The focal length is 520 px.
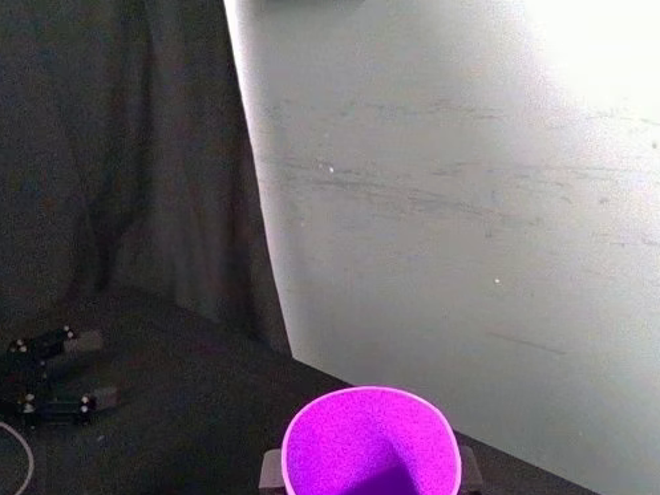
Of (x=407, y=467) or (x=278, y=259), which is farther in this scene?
(x=278, y=259)

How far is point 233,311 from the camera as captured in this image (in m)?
1.040

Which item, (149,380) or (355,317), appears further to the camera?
(355,317)

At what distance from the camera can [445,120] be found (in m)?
0.753

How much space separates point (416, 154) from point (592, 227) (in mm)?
273

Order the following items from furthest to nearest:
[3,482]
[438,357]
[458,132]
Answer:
[438,357] → [458,132] → [3,482]

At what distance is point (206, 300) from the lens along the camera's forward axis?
1040 millimetres

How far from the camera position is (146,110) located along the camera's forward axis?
92.3 centimetres

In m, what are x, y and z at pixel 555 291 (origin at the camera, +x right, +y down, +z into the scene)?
(0.310, 0.061, 0.712)

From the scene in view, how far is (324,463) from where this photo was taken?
162mm

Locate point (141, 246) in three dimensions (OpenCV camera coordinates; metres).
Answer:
(-0.351, -0.002, 0.976)

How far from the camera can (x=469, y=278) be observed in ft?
2.622

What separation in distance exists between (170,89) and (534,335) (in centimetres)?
72.8

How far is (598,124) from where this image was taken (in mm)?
622

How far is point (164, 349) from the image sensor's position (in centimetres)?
71.3

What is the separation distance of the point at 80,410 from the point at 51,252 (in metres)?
0.532

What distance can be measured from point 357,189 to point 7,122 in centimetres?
55.3

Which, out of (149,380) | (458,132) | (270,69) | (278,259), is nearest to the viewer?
(149,380)

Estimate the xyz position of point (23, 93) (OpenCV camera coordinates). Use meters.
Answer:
(-0.468, -0.234, 0.807)

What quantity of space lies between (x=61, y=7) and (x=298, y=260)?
580 mm

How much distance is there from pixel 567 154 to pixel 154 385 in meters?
0.586

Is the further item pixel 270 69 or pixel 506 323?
pixel 270 69

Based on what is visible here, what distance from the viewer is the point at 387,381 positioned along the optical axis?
99.2 cm
